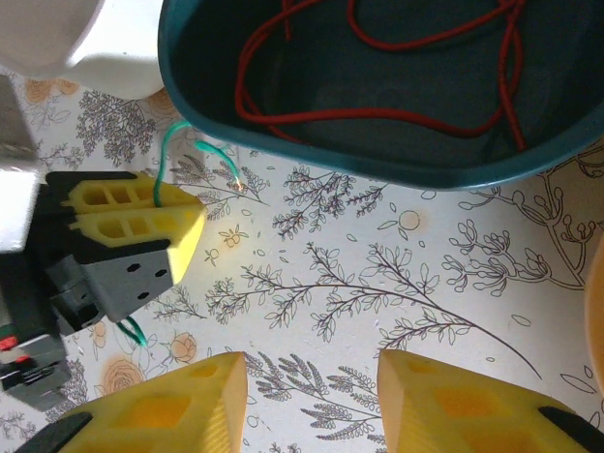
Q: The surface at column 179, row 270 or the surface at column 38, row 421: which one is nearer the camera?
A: The surface at column 179, row 270
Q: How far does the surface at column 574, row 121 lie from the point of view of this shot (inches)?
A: Around 3.6 inches
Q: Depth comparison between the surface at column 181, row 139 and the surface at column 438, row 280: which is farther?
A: The surface at column 181, row 139
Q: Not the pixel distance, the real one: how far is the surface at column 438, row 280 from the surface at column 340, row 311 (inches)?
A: Around 1.9 inches
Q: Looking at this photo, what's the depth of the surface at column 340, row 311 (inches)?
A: Around 7.0 inches
